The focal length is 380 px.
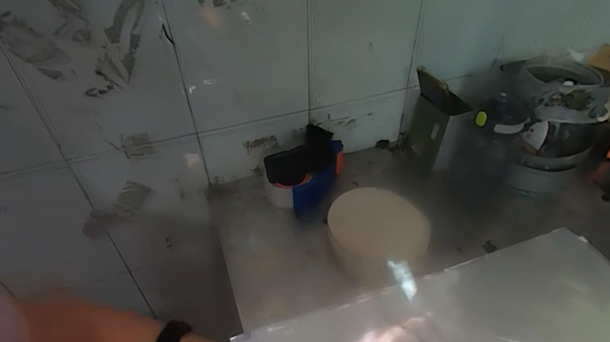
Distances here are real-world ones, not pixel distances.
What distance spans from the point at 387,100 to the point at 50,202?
2.015 feet

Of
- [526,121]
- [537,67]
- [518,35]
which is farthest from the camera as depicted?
[518,35]

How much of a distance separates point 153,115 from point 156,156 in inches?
2.89

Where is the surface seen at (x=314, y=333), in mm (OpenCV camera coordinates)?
(12, 217, 503)

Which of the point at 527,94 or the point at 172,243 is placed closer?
the point at 527,94

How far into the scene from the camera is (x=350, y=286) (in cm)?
55.4

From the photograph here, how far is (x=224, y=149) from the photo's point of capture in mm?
700

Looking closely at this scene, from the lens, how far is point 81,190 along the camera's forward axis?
0.621 meters

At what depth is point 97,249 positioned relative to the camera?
705 mm

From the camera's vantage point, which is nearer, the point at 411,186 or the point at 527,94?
the point at 527,94

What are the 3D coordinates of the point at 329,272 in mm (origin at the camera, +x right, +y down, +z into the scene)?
(37, 157, 581)

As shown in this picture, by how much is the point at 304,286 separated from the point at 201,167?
0.281 m

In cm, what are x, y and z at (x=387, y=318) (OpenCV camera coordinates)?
(11.0, 19.8, 50.5)

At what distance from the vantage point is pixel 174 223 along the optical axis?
727mm

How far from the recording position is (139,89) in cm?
57.0

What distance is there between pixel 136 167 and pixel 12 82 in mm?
203

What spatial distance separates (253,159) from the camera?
70.6 cm

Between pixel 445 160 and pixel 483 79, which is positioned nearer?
pixel 445 160

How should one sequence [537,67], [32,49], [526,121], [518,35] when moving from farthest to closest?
[518,35] → [537,67] → [526,121] → [32,49]

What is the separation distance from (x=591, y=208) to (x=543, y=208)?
0.084m

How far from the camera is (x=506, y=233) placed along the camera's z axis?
0.666 meters

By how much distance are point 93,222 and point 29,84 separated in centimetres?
26.1

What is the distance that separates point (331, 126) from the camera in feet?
2.354
